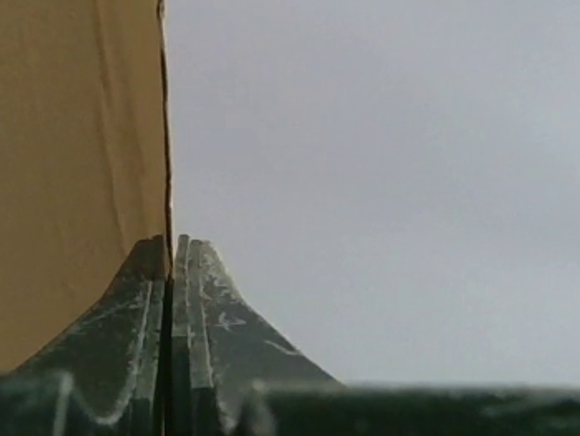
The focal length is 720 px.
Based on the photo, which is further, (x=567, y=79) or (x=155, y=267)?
(x=567, y=79)

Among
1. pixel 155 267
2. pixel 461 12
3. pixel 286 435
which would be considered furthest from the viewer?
pixel 461 12

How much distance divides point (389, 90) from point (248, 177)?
17.7cm

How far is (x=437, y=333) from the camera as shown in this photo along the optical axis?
2.644 ft

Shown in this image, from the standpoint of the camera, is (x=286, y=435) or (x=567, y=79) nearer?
(x=286, y=435)

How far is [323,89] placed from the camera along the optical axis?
77.5 cm

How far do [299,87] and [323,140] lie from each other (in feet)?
0.206

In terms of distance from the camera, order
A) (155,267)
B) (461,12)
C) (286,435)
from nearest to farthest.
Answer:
1. (286,435)
2. (155,267)
3. (461,12)

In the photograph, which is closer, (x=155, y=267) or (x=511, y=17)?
(x=155, y=267)

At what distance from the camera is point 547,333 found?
31.68 inches

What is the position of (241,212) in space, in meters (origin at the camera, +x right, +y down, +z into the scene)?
(-0.056, -0.007, 0.798)

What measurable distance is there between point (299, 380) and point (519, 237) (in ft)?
2.475

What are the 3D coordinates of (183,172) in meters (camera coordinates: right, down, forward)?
(-0.121, -0.051, 0.794)

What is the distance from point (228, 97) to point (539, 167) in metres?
0.334

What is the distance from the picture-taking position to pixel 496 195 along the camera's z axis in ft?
2.583

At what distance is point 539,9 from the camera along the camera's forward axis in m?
0.761

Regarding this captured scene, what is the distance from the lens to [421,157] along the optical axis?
78.3 centimetres

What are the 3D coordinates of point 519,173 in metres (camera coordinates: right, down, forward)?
(0.236, -0.048, 0.784)

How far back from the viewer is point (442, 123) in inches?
30.62

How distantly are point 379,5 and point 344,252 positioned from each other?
0.872 feet

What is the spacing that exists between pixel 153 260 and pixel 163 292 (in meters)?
0.015

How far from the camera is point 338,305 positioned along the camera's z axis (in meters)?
0.805

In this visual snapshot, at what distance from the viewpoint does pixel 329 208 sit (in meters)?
0.793
